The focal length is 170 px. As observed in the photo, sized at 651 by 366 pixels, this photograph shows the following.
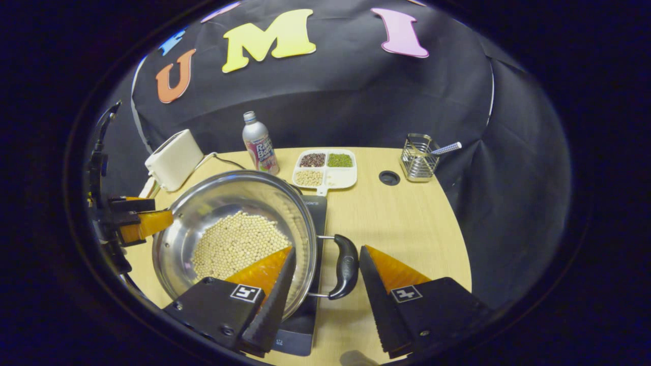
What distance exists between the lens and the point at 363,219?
0.952ft

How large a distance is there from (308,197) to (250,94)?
45.0 centimetres

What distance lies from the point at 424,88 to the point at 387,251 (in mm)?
527

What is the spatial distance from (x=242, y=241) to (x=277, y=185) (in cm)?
10.9

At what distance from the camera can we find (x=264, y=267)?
105 mm

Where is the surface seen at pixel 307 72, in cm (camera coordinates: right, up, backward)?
(-5.3, 38.3, -37.3)

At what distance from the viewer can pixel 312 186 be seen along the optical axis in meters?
0.35

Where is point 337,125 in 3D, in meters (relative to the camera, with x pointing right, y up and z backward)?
(0.039, 0.228, -0.512)

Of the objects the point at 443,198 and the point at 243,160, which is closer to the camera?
the point at 443,198

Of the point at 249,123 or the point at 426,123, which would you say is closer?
the point at 249,123

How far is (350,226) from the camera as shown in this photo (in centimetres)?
28.0

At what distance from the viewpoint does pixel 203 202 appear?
0.686 ft

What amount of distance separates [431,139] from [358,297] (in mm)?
384

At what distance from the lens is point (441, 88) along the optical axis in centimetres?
32.8

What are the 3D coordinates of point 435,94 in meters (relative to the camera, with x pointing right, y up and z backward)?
(0.352, 0.337, -0.353)

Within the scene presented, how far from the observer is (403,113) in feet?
1.44

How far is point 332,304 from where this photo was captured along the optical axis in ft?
0.59

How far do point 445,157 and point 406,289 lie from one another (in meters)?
0.66

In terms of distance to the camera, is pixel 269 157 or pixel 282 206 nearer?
pixel 282 206

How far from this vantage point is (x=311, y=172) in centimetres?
38.3

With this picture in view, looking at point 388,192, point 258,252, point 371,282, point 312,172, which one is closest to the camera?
point 371,282

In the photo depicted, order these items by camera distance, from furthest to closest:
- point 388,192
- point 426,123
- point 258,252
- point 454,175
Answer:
point 454,175
point 426,123
point 388,192
point 258,252

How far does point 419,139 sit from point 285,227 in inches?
13.92
